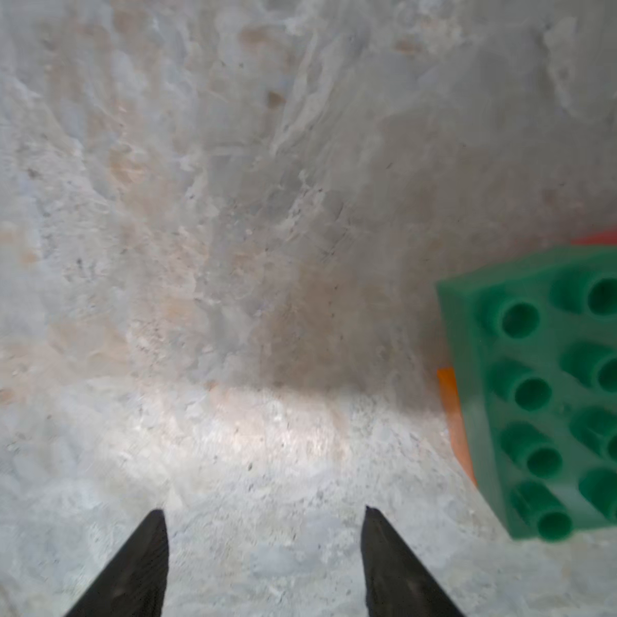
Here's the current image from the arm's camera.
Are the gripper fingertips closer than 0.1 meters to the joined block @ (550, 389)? Yes
